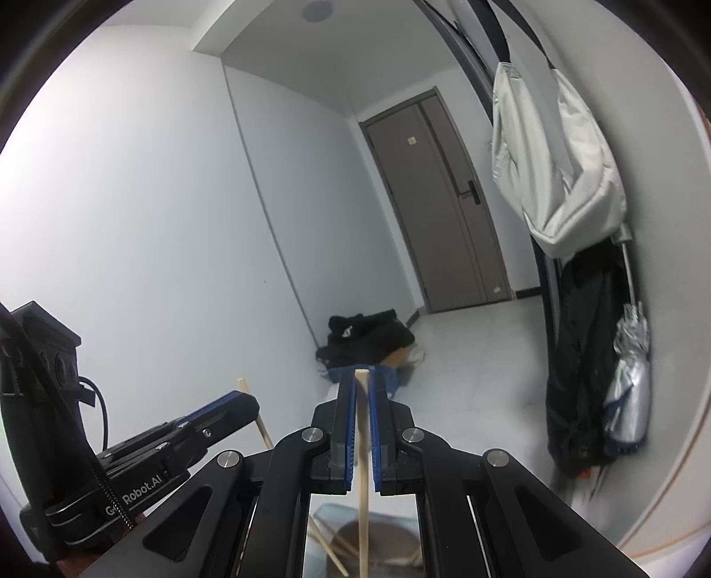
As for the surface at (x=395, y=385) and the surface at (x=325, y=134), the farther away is the surface at (x=325, y=134).
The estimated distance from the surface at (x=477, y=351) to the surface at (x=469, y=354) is five centimetres.
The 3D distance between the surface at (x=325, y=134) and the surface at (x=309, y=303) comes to one hundred forty-eight centimetres.
